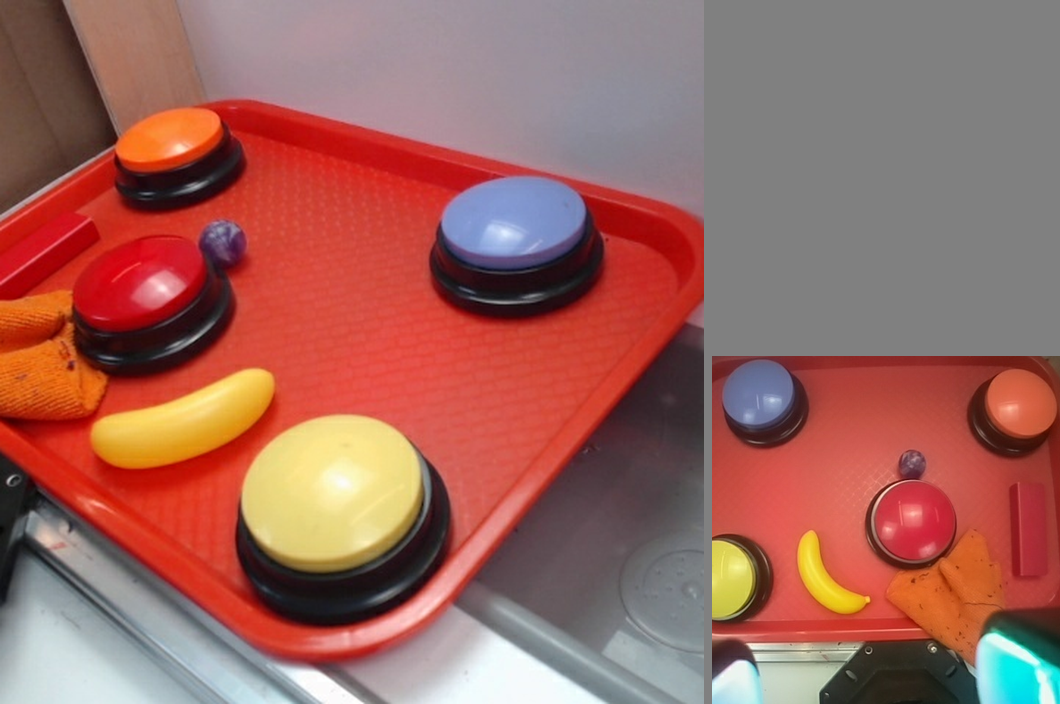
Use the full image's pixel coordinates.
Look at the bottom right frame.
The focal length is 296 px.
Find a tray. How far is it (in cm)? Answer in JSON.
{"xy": [852, 442], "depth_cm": 29.8}
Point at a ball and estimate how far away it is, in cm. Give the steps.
Location: (910, 463)
Edges: (898, 465), (925, 465)
Span in the image = 925 − 898 = 27 px
Real span ≈ 2.5 cm
Depth = focal length × real span ÷ span in the image = 296 × 2.5 ÷ 27 = 27.4 cm
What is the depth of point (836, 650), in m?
0.284
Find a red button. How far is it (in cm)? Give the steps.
Location: (914, 522)
Edges: (868, 523), (955, 523)
Span in the image = 955 − 868 = 87 px
Real span ≈ 8.1 cm
Depth = focal length × real span ÷ span in the image = 296 × 8.1 ÷ 87 = 27.6 cm
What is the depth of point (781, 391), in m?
0.272
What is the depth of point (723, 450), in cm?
29.6
